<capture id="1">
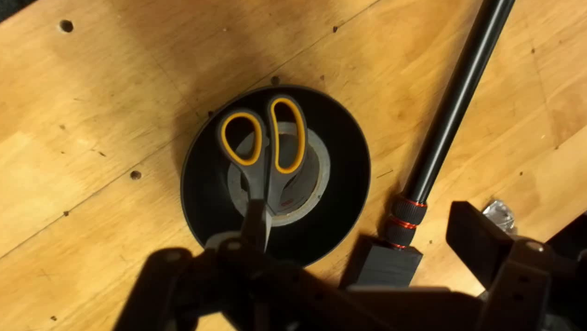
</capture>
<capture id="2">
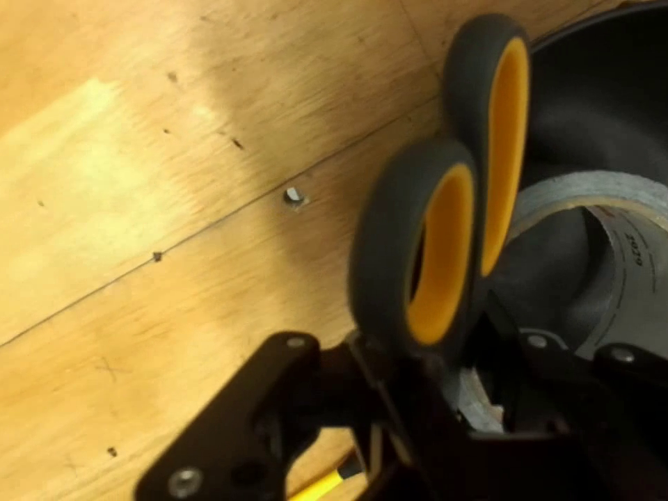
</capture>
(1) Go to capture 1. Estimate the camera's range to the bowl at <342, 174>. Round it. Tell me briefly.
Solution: Roughly 34 cm.
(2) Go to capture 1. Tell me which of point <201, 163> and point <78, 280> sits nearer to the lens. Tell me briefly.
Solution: That would be point <201, 163>.
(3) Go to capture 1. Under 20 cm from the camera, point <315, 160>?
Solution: nope
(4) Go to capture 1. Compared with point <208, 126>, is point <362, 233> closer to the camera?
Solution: nope
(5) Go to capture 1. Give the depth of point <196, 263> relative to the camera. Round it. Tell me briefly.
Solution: Approximately 11 cm.
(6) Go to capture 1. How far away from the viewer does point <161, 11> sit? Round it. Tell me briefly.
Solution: Approximately 29 cm.
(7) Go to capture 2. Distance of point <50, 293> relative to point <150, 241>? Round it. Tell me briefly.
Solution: Roughly 6 cm in a straight line.
